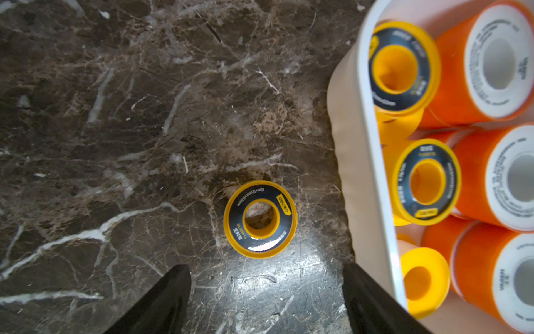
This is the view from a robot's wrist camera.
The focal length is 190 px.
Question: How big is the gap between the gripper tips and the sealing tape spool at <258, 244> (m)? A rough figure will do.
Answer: 0.05

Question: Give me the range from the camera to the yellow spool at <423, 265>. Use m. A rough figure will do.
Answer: 0.15

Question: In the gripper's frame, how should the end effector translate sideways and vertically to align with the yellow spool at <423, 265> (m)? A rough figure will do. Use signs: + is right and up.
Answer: (0.13, -0.04)

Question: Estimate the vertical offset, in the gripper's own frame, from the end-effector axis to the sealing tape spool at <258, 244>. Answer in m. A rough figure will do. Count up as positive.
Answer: -0.03

